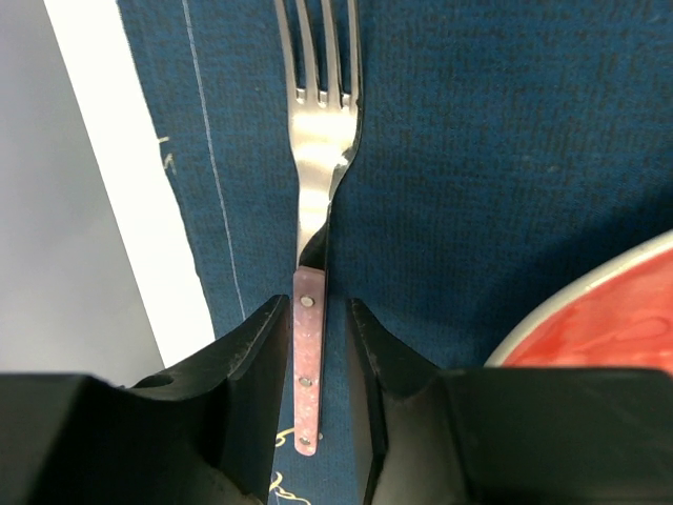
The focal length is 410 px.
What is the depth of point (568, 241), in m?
0.12
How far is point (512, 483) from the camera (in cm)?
2.9
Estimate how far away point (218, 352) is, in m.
0.09
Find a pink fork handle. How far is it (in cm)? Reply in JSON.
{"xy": [309, 279], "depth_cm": 15.2}
